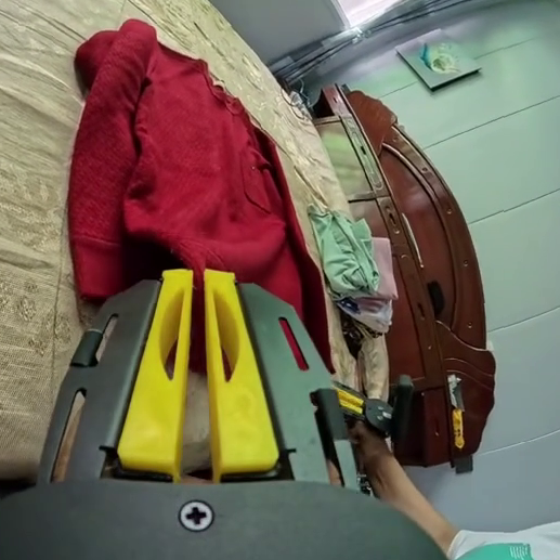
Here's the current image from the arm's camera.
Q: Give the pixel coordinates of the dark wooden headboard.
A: (429,269)
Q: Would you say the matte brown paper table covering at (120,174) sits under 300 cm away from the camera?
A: Not in view.
